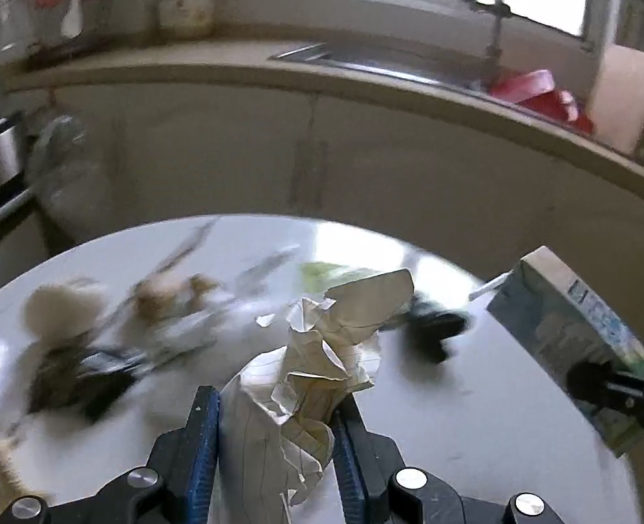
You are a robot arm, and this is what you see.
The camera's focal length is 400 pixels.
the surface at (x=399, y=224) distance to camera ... 85.3cm.
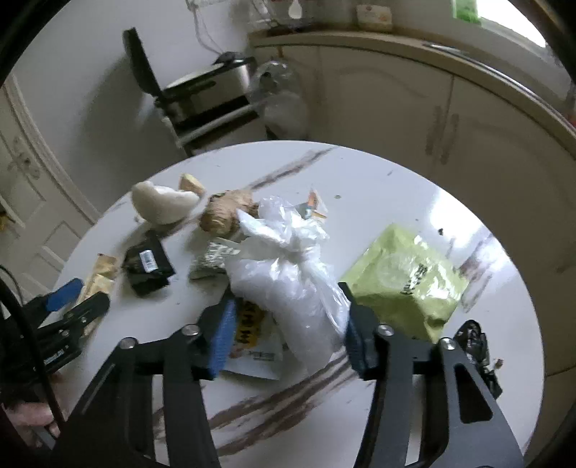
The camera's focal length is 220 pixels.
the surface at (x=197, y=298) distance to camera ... 15.4cm.
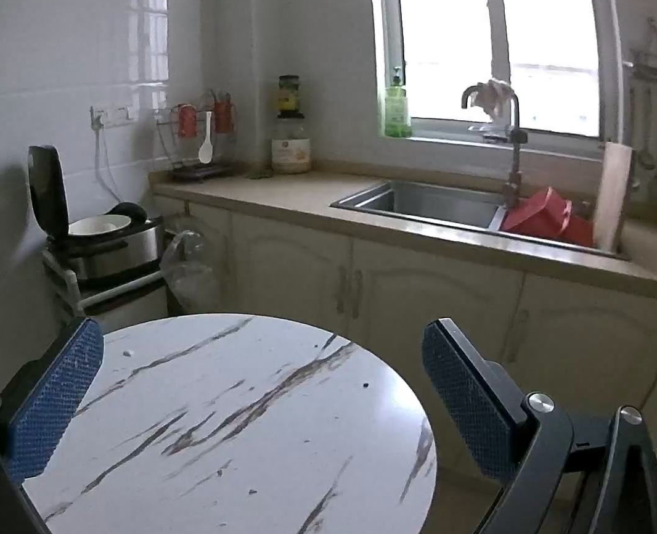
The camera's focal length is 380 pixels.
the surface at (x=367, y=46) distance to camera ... 130.3cm.
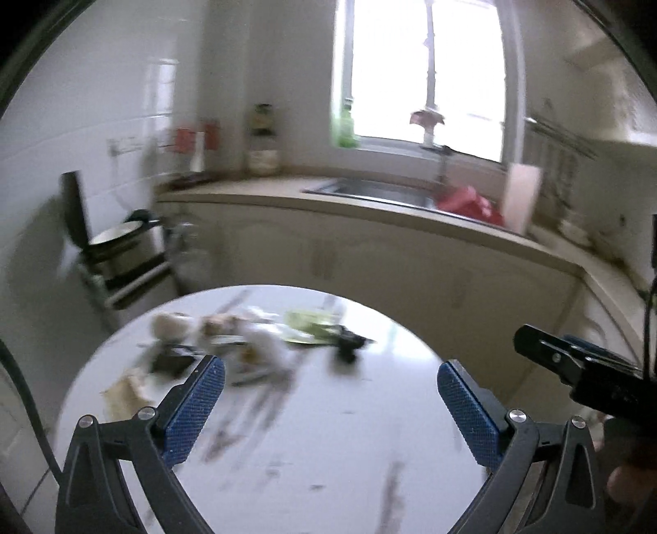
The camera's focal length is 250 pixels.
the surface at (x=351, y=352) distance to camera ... 37.6cm.
